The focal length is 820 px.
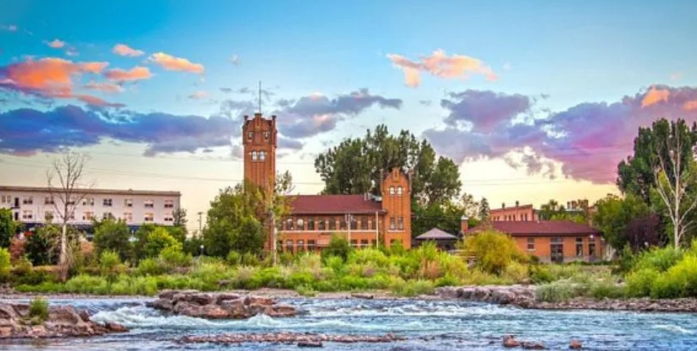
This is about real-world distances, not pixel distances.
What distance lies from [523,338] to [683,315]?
34.0 feet

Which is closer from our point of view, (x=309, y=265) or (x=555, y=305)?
(x=555, y=305)

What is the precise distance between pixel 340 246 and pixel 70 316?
3760 centimetres

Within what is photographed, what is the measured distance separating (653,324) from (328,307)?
46.7ft

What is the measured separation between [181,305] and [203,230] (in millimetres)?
38525

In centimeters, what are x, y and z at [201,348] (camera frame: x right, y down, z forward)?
(-356, 419, 1994)

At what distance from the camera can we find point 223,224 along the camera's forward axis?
6416 centimetres

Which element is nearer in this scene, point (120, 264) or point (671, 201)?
point (120, 264)

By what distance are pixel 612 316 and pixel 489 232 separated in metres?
24.6

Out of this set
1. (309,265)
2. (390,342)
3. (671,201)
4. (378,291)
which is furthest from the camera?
(671,201)

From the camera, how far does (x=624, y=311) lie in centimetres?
3141

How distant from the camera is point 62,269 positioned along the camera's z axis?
5042 centimetres

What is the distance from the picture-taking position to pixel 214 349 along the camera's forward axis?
1981 centimetres

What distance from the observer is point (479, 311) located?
32511 mm

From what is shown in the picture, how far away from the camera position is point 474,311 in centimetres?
3255

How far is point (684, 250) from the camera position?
4020cm

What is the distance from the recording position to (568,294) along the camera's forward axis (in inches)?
1422

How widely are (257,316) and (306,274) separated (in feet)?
65.5

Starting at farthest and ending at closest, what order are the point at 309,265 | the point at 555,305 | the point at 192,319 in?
the point at 309,265 > the point at 555,305 > the point at 192,319

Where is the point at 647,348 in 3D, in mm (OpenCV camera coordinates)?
(7242, 4189, 19650)

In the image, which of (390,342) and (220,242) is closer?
(390,342)

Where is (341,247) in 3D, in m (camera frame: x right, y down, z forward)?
(-0.53, 5.34, 60.98)

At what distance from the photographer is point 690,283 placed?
34.2 meters
